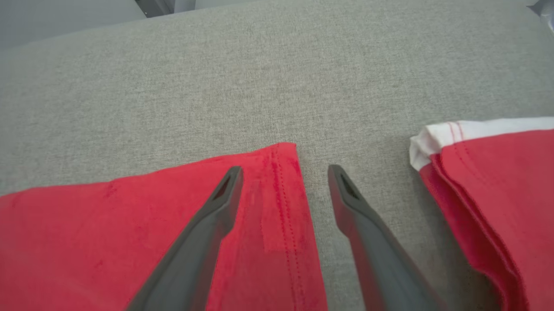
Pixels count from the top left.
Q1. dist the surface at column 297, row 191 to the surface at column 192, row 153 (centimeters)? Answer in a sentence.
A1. distance from the surface at column 297, row 191 to the surface at column 192, row 153 is roughly 7.3 cm

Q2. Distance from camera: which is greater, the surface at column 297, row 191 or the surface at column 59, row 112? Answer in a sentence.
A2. Of the surface at column 297, row 191 and the surface at column 59, row 112, the camera is farther from the surface at column 59, row 112.

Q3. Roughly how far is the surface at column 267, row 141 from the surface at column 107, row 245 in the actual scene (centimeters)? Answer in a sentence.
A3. Going straight from the surface at column 267, row 141 to the surface at column 107, row 245 covers 11.9 cm.

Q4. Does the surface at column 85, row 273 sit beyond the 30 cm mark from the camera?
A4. Nope

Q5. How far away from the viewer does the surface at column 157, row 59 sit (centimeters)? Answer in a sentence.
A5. The z-distance from the camera to the surface at column 157, row 59 is 17.1 cm.

